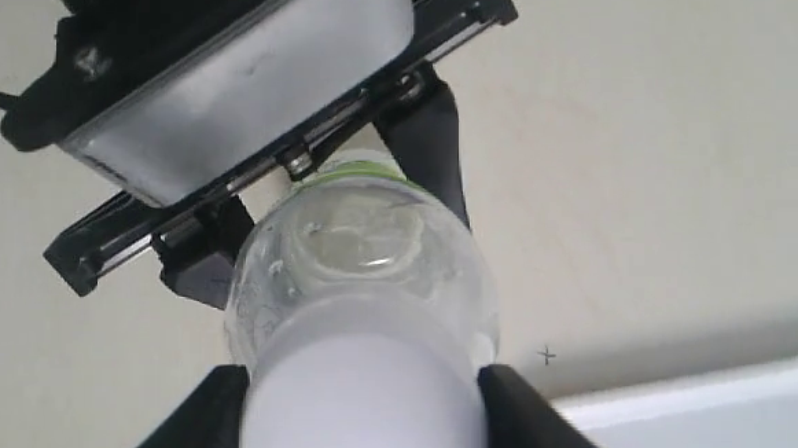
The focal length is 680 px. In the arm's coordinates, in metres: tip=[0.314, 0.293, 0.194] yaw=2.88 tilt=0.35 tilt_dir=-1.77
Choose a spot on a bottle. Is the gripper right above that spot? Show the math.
Bottle: at (363, 316)
Going straight down, the gripper lands at: (361, 292)
Error right in the picture: about -0.001 m
Error up in the picture: about 0.019 m (measured in the arm's xy plane; from this camera angle, the point appears below the landing spot)
Picture right, in the arm's axes = (cos(yaw), sin(yaw)) = (cos(2.88), sin(2.88)) = (-0.966, 0.259)
Picture up, in the arm's axes = (-sin(yaw), cos(yaw)) = (-0.259, -0.966)
Move = error right * picture right + error up * picture up = -0.001 * (-0.966, 0.259) + 0.019 * (-0.259, -0.966) = (-0.004, -0.019) m
New position = tip + move = (0.314, 0.293) + (-0.004, -0.019) = (0.310, 0.274) m
Distance to move = sqrt((-0.004)^2 + (-0.019)^2) = 0.019 m
Lined up (within 0.02 m)? 0.019 < 0.02, so yes
